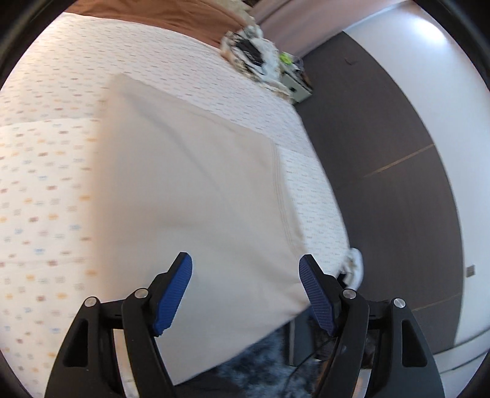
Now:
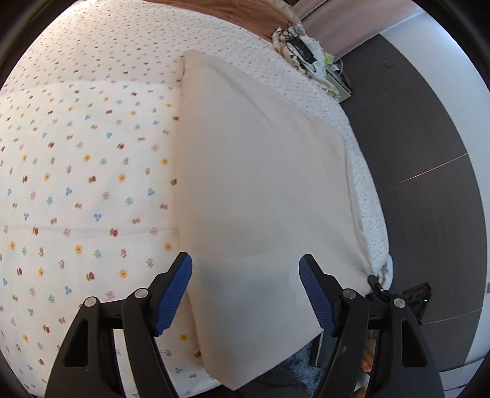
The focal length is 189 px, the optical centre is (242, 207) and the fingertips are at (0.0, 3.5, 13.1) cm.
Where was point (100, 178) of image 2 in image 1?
[39, 218]
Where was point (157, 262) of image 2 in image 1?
[87, 285]
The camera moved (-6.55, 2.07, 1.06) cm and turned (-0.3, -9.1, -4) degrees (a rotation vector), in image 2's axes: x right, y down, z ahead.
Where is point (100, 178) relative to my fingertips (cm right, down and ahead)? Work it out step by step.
In image 1: (39, 218)
Lens distortion: too large to triangulate
Depth: about 12.3 cm
Right of the camera: about -11.8 cm
Down from the camera: about -2.4 cm
Offset = (right, down, depth) - fingertips = (-11.8, -2.4, 12.3) - (0.0, 3.5, 13.1) = (-11.8, -5.9, -0.8) cm
Between the fingers? no
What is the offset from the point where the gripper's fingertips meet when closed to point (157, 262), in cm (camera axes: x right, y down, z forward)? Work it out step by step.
In image 1: (87, 285)
Lens distortion: too large to triangulate
Depth: about 13.1 cm
Right of the camera: about -6.6 cm
Down from the camera: about 4.2 cm
Offset = (right, down, depth) - fingertips = (-6.6, 4.2, 13.1) - (0.0, 3.5, 13.1) = (-6.6, 0.7, 0.0) cm
Between the fingers? no
